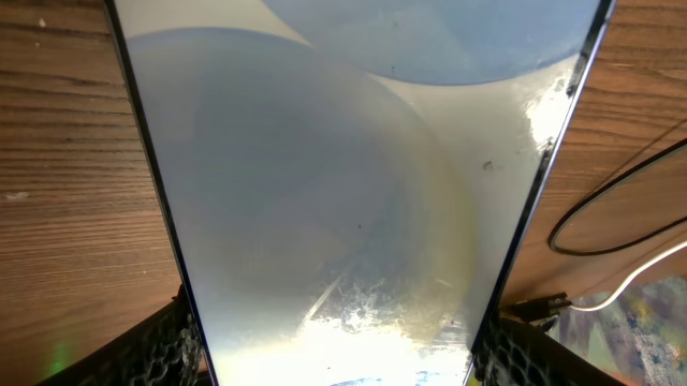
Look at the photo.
Operator: How far should the hand move laterally to line up with the phone at pixel (354, 119)? Give it in inches.
Robot: right by 0.1
Operator: Which one, up or down in the camera frame, makes the tool point straight at the phone at pixel (354, 119)?
Robot: up
